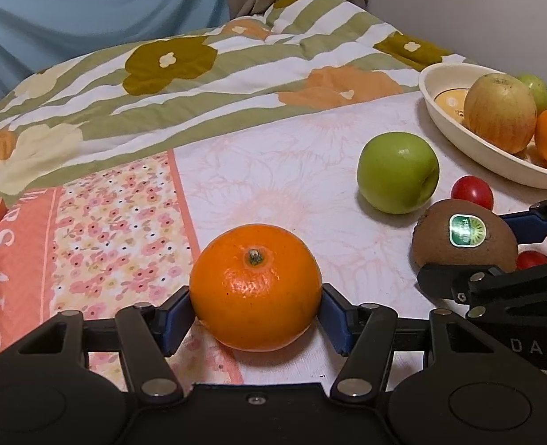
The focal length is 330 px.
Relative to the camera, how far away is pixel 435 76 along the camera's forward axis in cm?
29.6

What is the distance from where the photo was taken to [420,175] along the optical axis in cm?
18.1

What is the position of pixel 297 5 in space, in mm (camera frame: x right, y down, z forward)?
(91, -754, 976)

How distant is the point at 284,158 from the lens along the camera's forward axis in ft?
0.831

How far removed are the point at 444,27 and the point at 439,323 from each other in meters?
1.273

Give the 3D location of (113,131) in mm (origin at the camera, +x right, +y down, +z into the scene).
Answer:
(-333, -190, 616)

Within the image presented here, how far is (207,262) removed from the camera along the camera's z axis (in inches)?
5.27

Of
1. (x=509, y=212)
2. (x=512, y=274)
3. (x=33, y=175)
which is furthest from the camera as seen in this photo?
(x=33, y=175)

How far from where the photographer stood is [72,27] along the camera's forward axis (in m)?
0.978

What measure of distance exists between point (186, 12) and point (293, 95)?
89.5 centimetres

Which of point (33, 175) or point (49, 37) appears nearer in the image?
point (33, 175)

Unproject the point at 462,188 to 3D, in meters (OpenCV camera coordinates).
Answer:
(0.126, -0.022, 0.194)

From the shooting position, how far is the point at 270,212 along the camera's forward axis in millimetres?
218

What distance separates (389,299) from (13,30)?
1520 millimetres

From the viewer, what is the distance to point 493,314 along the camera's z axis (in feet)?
0.305

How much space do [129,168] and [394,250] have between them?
0.709 feet

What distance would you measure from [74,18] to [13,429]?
1.460 meters

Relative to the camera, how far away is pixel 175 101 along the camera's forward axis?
0.670 m

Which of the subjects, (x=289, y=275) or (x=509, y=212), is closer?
(x=289, y=275)

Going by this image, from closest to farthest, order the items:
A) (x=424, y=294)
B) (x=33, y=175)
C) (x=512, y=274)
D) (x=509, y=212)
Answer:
(x=512, y=274) < (x=424, y=294) < (x=509, y=212) < (x=33, y=175)

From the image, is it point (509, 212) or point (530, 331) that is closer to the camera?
point (530, 331)

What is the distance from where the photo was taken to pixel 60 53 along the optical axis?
102.6 centimetres

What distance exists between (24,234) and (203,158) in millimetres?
163
